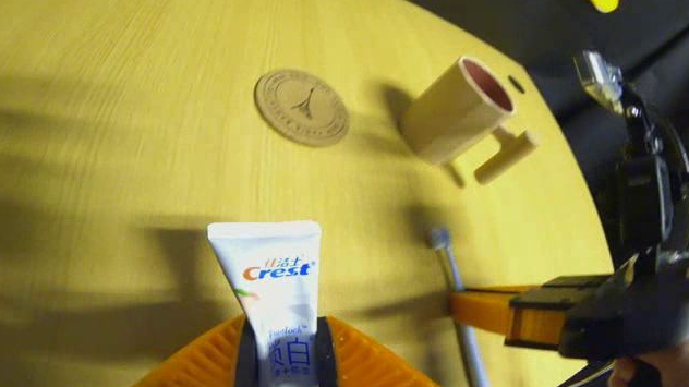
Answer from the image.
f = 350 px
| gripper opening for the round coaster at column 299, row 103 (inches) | 3.8 |
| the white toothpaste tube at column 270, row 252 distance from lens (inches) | 4.4 |
